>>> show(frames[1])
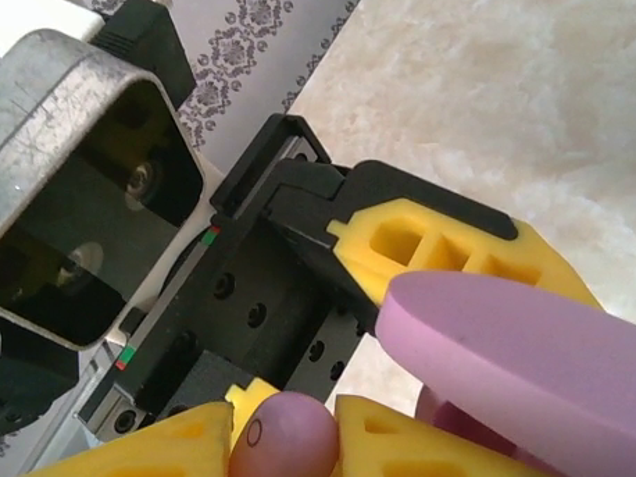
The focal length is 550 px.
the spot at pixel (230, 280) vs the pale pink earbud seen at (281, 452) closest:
pale pink earbud seen at (281, 452)
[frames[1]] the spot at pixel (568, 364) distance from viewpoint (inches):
2.7
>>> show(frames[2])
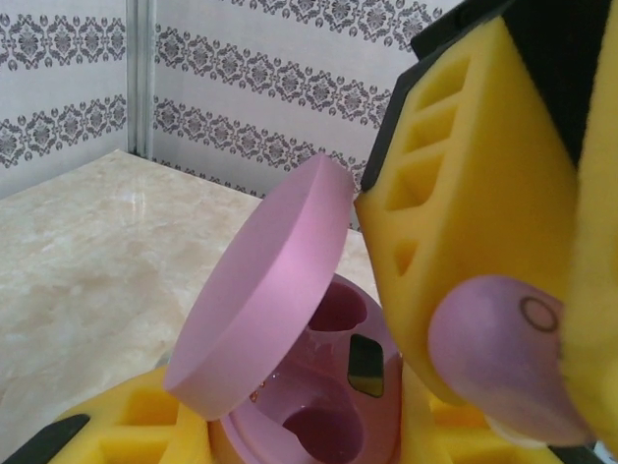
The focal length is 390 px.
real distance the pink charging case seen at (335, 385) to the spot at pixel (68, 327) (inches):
16.5
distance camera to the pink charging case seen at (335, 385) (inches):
3.0
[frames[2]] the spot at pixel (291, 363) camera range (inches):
3.0
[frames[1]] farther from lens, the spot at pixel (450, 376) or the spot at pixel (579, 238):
spot at pixel (579, 238)
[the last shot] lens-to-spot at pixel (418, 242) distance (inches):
2.2
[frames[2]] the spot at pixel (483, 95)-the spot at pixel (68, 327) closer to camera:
spot at pixel (483, 95)
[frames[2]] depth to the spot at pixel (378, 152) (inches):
3.1
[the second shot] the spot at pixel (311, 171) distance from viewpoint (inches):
2.9
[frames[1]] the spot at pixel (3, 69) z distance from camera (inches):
3.1
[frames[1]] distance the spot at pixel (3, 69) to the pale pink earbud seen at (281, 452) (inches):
2.8
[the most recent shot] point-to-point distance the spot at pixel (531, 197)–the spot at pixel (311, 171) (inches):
1.5
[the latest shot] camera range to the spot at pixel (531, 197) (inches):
2.5
